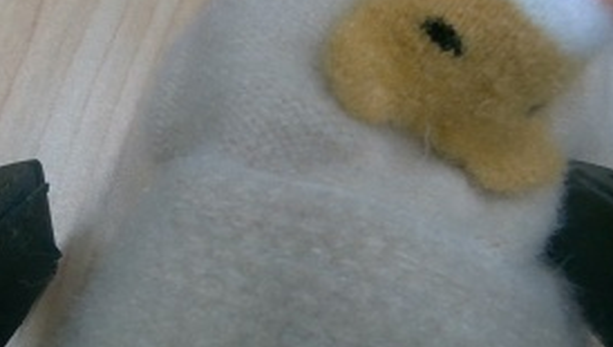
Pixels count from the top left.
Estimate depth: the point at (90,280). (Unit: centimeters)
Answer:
9.1 cm.
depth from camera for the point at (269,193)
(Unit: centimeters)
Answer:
6.3 cm.
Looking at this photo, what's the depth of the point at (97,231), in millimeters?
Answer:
95 mm.
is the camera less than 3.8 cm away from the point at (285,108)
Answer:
No.
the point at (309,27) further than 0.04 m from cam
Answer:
Yes.
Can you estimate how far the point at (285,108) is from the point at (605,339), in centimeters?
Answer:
5.9 cm.
